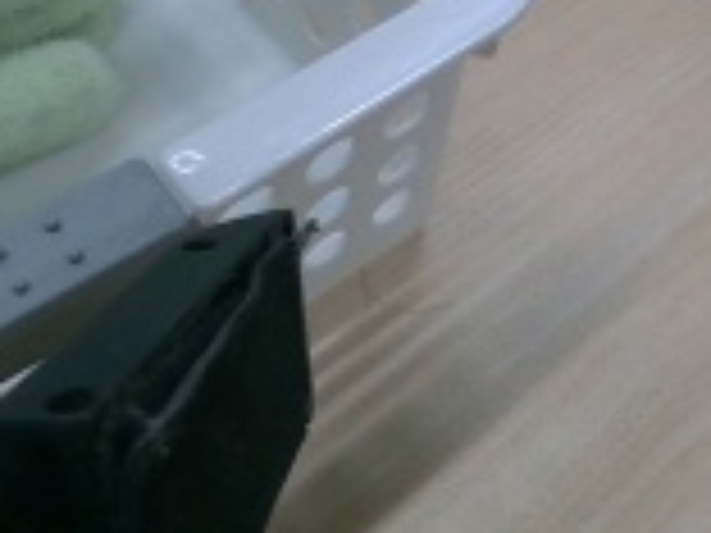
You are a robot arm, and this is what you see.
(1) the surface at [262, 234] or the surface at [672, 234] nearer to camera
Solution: It's the surface at [262, 234].
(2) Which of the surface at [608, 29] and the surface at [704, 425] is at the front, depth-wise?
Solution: Going with the surface at [704, 425].
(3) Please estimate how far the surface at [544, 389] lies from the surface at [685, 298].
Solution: I get 3.9 cm.
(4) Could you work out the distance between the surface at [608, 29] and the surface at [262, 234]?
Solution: Around 17.4 cm, point to point.
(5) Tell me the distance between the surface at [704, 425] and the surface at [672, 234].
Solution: Estimated: 4.5 cm.
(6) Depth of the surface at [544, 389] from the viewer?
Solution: 19.6 cm, roughly.
